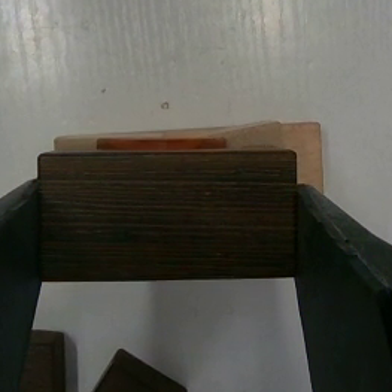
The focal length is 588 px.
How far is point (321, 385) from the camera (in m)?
0.112
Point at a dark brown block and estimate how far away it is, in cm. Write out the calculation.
Pixel: (167, 210)
Edges: (167, 149), (170, 279)
Size in the image = sqrt((170 - 167)**2 + (279 - 149)**2) = 130 px
Actual size ~ 3.0 cm
Depth = focal length * actual size / size in the image = 588 * 3.0 / 130 = 13.6 cm
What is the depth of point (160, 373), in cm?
21.1
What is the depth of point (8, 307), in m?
0.116
